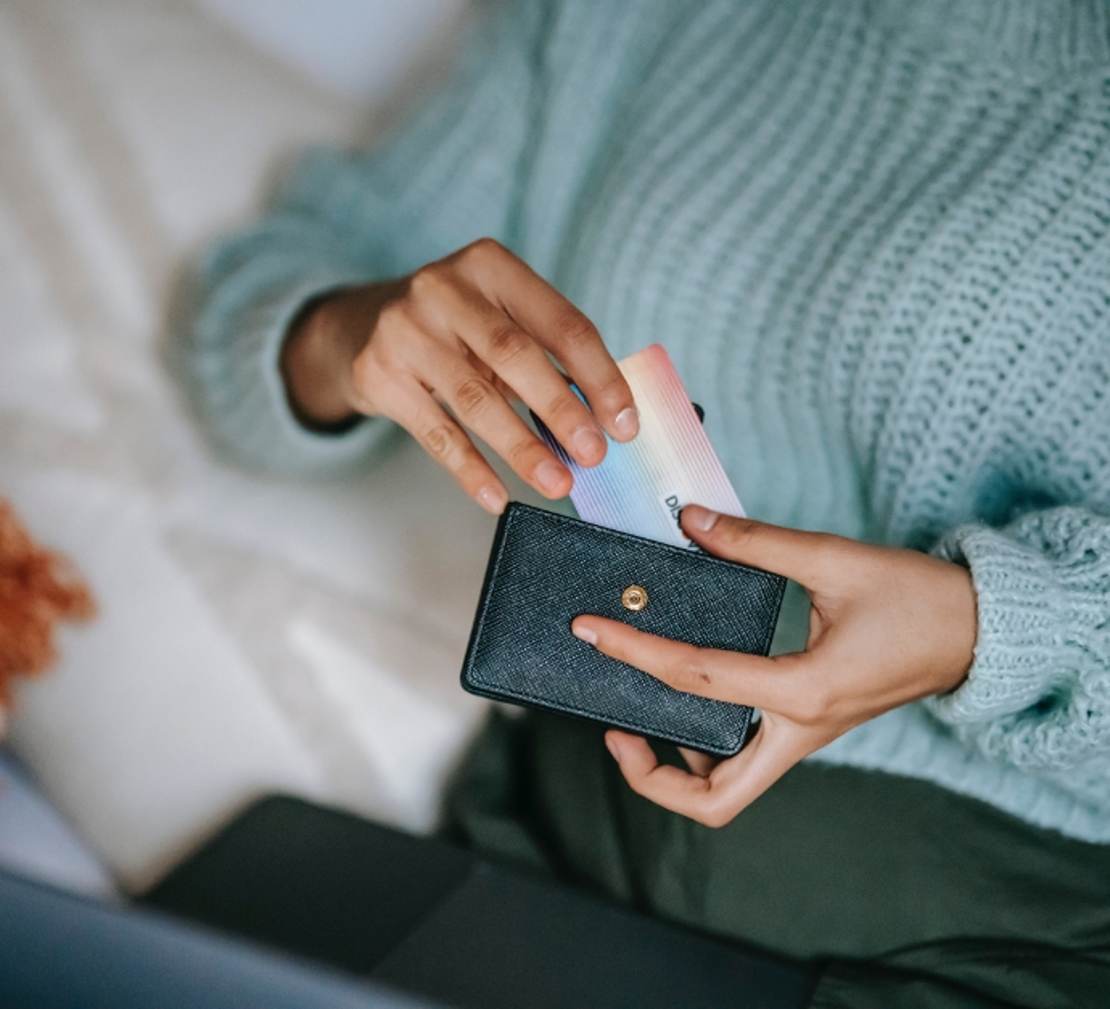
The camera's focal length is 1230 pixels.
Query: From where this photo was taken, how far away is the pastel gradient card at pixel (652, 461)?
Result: 43.9 centimeters
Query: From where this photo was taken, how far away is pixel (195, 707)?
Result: 59.9 centimeters
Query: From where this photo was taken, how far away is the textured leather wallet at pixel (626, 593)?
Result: 43.6 centimeters
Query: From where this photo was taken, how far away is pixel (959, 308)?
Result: 50.9 centimeters
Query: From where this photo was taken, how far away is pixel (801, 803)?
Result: 54.6 centimeters
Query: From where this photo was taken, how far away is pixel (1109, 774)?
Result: 52.4 centimeters
